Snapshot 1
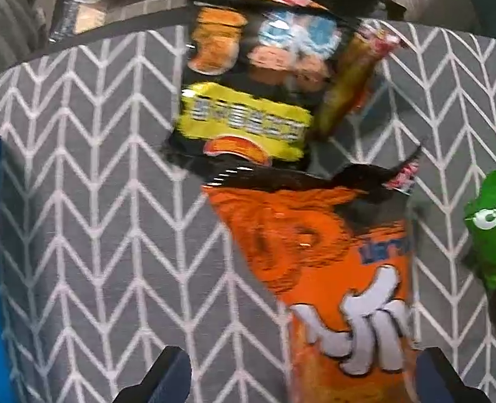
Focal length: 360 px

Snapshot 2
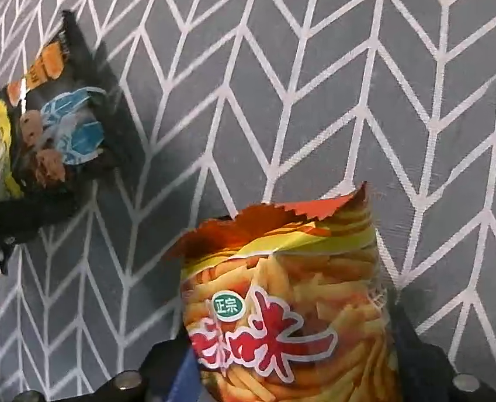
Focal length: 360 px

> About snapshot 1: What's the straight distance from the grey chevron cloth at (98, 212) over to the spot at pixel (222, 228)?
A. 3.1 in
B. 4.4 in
A
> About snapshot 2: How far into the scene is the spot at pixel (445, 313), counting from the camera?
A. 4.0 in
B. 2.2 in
A
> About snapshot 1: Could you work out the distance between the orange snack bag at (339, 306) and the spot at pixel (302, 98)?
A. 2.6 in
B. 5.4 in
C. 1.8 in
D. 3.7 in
D
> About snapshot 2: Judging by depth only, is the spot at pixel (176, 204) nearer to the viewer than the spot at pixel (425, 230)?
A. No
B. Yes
A
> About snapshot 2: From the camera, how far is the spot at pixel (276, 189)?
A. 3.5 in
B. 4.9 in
B
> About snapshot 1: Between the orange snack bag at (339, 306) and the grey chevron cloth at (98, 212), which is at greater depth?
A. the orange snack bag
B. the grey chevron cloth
B
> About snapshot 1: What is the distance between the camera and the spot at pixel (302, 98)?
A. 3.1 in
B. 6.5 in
B
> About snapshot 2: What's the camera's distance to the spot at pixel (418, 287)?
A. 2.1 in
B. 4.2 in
B
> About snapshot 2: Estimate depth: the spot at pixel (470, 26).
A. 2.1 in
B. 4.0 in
B
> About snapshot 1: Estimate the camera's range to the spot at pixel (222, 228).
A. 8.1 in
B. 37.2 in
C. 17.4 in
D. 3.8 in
A
